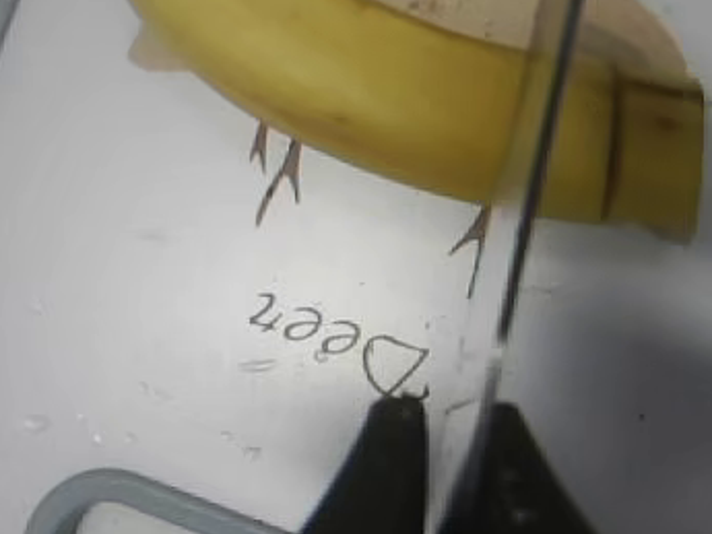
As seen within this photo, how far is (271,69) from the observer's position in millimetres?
214

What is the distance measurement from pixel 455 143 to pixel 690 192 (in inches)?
1.97

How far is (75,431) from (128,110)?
0.078m

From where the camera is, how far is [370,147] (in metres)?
0.216

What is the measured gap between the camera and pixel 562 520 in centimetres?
9.2

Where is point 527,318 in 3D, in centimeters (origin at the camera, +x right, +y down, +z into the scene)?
(4.0, 1.2, 23.6)

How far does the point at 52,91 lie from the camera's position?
0.254 metres

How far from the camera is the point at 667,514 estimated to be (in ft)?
0.758

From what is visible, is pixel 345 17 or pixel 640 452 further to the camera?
pixel 640 452

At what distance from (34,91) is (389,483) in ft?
0.616

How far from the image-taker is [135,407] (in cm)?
24.9

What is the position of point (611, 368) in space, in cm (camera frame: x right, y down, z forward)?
(5.9, 2.3, 23.3)

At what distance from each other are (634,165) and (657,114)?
1.2 cm

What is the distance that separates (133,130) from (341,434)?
0.293ft

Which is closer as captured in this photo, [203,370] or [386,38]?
[386,38]

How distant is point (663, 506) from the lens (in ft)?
0.758

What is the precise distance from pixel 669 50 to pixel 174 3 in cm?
11.4

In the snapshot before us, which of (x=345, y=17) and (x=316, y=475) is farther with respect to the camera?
(x=316, y=475)

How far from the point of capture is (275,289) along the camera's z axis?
24.4cm

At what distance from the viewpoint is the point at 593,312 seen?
234 millimetres

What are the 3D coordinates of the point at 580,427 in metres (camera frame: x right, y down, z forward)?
(0.052, 0.037, 0.234)
